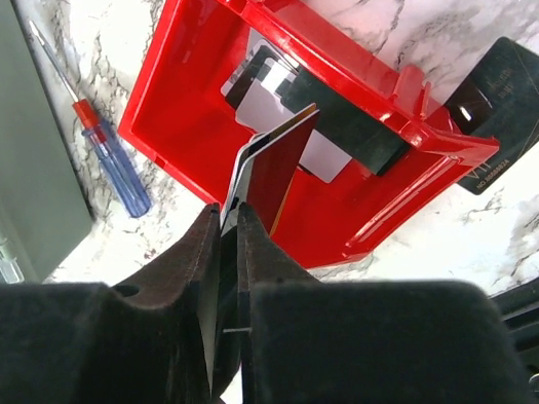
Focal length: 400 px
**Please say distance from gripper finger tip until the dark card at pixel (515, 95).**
approx. 17.9 centimeters

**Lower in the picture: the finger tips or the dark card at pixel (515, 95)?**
the finger tips

